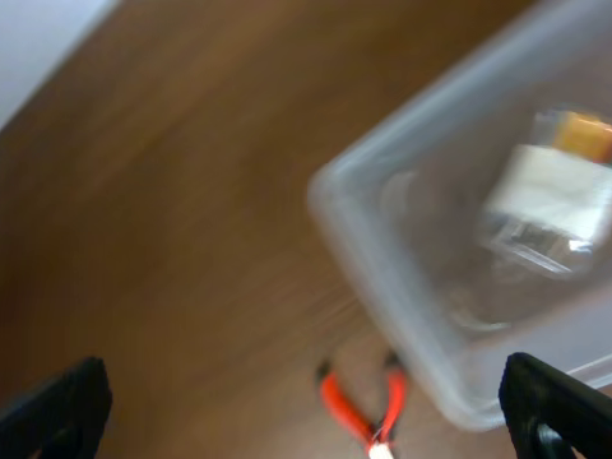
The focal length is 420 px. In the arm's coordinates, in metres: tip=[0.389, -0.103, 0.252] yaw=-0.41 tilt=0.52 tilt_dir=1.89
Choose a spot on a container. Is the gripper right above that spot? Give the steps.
Container: at (608, 56)
Where the gripper would land: (422, 250)
Offset right in the picture ≈ 0.123 m
Offset up in the picture ≈ 0.143 m
Picture right, in the arm's axes = (cos(yaw), sin(yaw)) = (cos(-0.41), sin(-0.41)) = (0.917, -0.399)
Picture up, in the arm's axes = (-sin(yaw), cos(yaw)) = (0.399, 0.917)
Move = offset right × picture right + offset up × picture up = 0.123 × (0.917, -0.399) + 0.143 × (0.399, 0.917) = (0.170, 0.082) m
New position = tip + move = (0.389, -0.103) + (0.170, 0.082) = (0.559, -0.021) m
Distance to move = √(0.170² + 0.082²) = 0.189 m
Lined up (within 0.02 m)? 0.189 ≥ 0.02, so no
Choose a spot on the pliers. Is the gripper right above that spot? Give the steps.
Pliers: at (374, 434)
Where the gripper would land: (422, 250)
Offset right in the picture ≈ -0.035 m
Offset up in the picture ≈ -0.166 m
Picture right, in the arm's axes = (cos(yaw), sin(yaw)) = (cos(-0.41), sin(-0.41)) = (0.917, -0.399)
Picture up, in the arm's axes = (-sin(yaw), cos(yaw)) = (0.399, 0.917)
Move = offset right × picture right + offset up × picture up = -0.035 × (0.917, -0.399) + (-0.166) × (0.399, 0.917) = (-0.098, -0.138) m
New position = tip + move = (0.389, -0.103) + (-0.098, -0.138) = (0.291, -0.241) m
Distance to move = √((-0.098)² + (-0.138)²) = 0.169 m
Lined up (within 0.02 m)? 0.169 ≥ 0.02, so no
